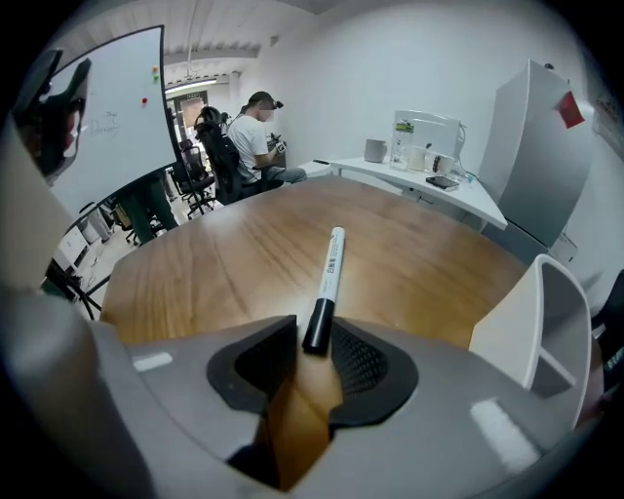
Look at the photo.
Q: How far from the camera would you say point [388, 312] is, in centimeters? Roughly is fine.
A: around 12 cm
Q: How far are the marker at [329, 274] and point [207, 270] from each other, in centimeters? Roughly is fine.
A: around 15 cm
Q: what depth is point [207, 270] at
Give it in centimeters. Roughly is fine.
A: around 16 cm
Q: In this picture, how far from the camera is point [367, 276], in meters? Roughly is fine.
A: around 0.16 m
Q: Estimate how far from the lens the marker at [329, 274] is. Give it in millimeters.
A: around 148 mm
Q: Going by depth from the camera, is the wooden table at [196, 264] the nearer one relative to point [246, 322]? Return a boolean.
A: false
